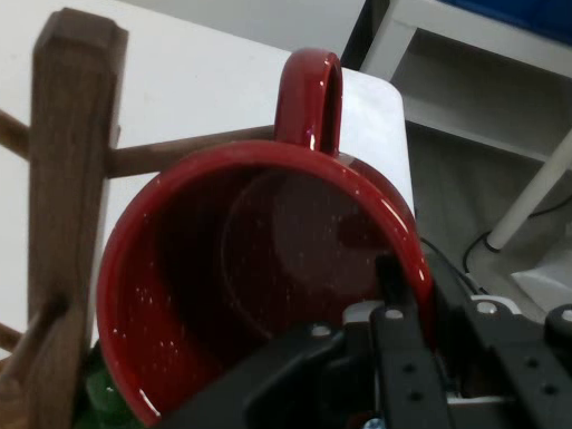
[INFO] depth of the point at 553,99 (inches): 59.3
[INFO] the point at 453,95 depth from viewpoint (inches): 54.6
[INFO] direct distance the point at 453,95–the point at 321,315 (inches): 48.0
[INFO] the point at 321,315 range from camera (inches): 9.9
